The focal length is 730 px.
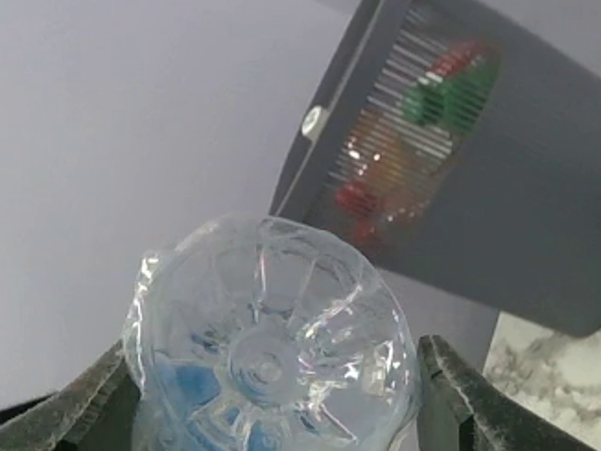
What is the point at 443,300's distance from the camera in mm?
865

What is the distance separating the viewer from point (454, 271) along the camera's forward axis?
606 mm

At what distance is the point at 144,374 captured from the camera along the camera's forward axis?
0.417ft

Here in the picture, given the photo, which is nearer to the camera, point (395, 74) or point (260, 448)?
point (260, 448)

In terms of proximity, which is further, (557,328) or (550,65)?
(557,328)

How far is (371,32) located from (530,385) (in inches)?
15.28

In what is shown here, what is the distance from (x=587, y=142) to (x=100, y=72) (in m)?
0.549

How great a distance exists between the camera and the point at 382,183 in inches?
21.87

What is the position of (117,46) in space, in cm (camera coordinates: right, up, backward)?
(-21.3, 20.7, -85.8)

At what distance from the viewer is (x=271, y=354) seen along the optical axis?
14.4 centimetres

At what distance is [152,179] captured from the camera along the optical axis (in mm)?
825

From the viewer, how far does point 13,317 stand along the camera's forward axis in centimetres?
75.0

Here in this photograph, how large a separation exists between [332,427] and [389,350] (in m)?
0.021

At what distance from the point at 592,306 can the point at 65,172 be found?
1.835 feet

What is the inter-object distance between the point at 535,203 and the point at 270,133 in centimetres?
39.6

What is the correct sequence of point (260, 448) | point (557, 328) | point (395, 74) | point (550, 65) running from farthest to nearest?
1. point (557, 328)
2. point (550, 65)
3. point (395, 74)
4. point (260, 448)

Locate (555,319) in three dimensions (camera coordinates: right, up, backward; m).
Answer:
(0.228, -0.084, -0.634)

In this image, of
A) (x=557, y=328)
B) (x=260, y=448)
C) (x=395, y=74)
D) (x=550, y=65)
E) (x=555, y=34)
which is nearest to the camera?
(x=260, y=448)

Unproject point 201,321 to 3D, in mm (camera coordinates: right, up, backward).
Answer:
(-19, -19, -142)

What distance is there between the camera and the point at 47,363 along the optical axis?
0.745 m

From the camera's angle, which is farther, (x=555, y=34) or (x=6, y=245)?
(x=555, y=34)

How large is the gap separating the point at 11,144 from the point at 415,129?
0.479 metres

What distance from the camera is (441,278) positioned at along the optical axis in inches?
24.48
